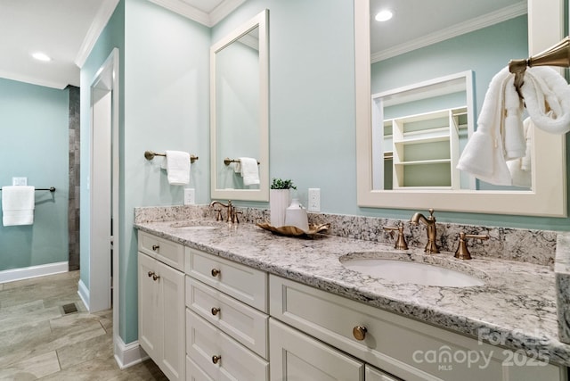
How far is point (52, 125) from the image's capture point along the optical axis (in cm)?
354

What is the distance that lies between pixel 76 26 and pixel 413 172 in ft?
9.70

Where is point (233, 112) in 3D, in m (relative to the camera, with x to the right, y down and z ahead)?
(-0.38, -0.58, 2.02)

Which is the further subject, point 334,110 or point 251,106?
point 251,106

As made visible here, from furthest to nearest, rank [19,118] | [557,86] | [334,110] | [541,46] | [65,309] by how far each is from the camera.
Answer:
[19,118] > [65,309] > [334,110] > [541,46] > [557,86]

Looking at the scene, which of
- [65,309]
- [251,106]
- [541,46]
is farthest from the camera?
[65,309]

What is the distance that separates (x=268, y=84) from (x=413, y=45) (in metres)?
0.88

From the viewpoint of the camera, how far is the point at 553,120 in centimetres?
68

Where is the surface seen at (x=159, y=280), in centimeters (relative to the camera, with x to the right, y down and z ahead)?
(-71, 51, 152)

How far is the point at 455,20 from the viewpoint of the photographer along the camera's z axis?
3.34 feet

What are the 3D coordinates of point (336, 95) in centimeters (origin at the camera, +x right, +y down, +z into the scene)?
(26, -48, 135)

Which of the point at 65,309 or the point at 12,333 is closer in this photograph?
the point at 12,333

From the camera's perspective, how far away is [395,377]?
596mm

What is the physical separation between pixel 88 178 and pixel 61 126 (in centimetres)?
164

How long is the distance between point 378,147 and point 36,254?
435cm

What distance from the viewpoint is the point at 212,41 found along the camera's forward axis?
222 cm

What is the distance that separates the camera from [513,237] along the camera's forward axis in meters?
0.87

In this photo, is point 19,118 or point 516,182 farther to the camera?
point 19,118

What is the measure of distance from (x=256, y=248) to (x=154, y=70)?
1.59m

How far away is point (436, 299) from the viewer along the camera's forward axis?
56 cm

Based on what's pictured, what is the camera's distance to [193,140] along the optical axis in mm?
2115

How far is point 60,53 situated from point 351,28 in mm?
3080

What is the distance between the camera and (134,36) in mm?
1817
